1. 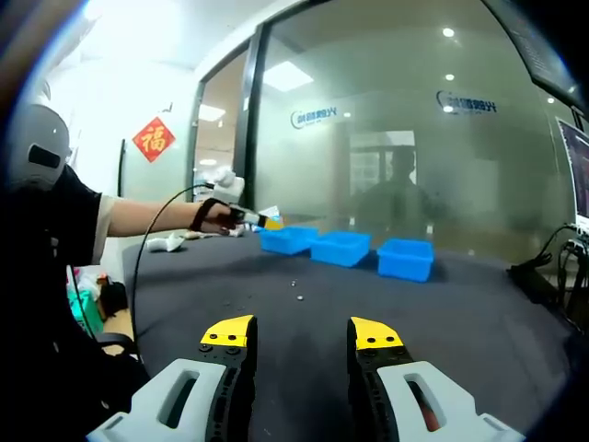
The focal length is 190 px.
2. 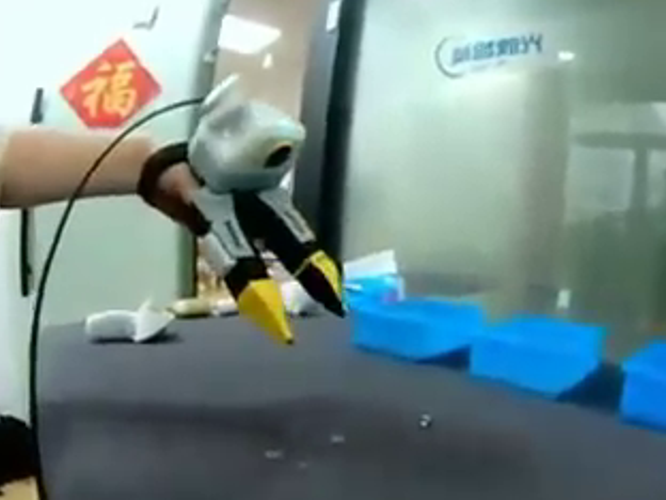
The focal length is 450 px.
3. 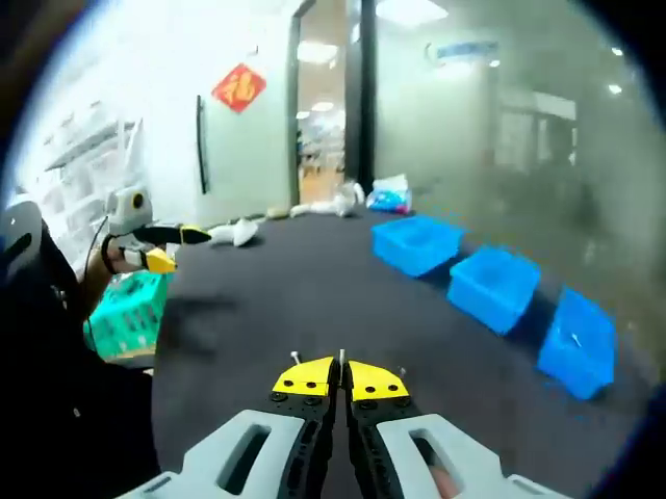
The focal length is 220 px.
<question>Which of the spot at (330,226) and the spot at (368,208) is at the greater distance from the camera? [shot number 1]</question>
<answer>The spot at (330,226).</answer>
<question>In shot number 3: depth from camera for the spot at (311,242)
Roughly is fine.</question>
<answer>0.48 meters.</answer>
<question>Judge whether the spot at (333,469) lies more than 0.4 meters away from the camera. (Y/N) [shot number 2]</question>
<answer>N.</answer>
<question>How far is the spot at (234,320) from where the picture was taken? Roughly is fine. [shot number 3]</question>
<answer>0.26 meters.</answer>
